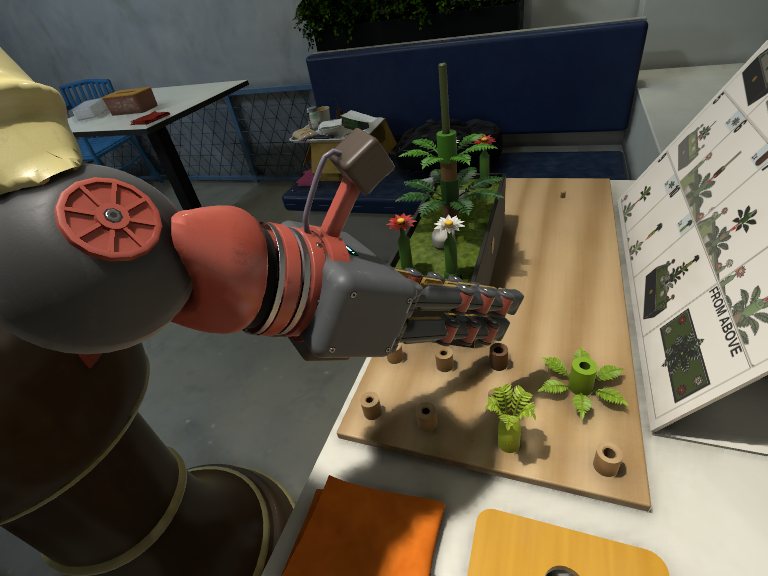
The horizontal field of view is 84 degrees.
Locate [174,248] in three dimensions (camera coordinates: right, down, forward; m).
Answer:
(-0.088, -0.017, 0.180)

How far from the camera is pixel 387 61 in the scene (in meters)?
2.009

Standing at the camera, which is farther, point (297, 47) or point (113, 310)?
point (297, 47)

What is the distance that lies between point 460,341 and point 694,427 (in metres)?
0.223

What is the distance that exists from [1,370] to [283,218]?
2.355 m

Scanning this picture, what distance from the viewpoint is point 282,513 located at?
3.467 feet

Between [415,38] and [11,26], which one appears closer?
[415,38]

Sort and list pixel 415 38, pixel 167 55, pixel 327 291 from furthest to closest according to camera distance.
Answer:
pixel 167 55
pixel 415 38
pixel 327 291

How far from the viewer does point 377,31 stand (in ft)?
6.881

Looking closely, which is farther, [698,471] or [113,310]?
[698,471]

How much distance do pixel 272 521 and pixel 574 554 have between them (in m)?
0.906

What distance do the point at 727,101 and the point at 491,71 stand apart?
5.138ft

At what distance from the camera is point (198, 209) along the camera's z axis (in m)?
0.192

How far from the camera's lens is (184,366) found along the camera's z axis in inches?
70.09

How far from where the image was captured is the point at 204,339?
6.230 ft

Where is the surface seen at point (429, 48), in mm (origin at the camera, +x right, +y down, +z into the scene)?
(204, -1074, 1917)

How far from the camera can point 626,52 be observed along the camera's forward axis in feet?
5.558

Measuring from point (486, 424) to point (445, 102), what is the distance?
0.320 metres

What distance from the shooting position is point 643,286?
0.482 meters

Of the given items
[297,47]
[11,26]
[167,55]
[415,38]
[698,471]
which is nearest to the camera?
[698,471]

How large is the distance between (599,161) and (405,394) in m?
1.793

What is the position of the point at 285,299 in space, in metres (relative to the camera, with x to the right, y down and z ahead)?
(-0.050, 0.006, 0.217)

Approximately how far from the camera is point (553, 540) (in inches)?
11.98
